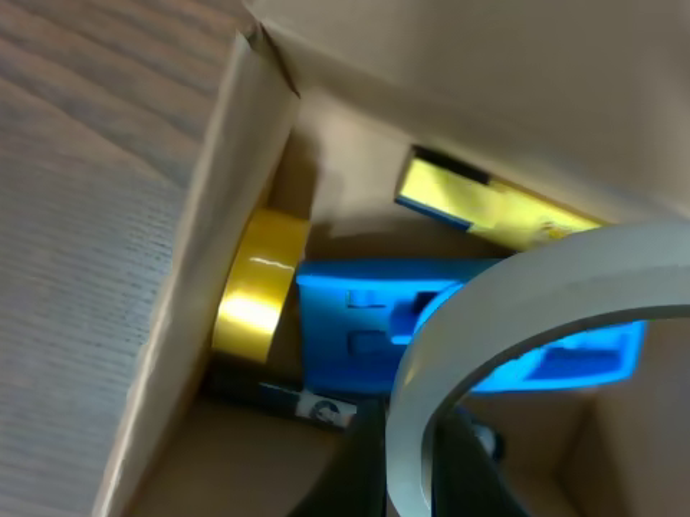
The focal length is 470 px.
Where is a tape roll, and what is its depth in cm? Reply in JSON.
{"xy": [269, 252], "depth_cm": 15.0}
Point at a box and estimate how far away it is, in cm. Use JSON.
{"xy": [467, 98], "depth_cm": 19.1}
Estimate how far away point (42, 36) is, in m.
0.165
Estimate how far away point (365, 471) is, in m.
0.065
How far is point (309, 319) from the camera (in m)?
0.179
